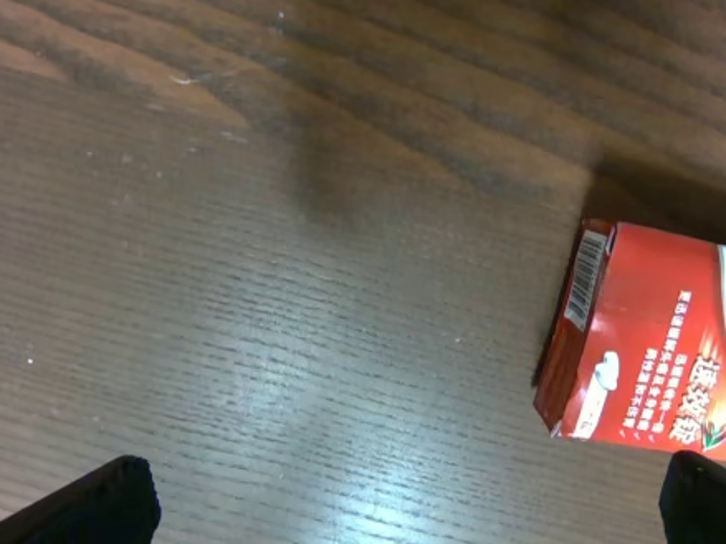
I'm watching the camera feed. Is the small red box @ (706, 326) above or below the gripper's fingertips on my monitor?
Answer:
above
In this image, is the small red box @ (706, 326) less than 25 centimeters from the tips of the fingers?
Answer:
yes
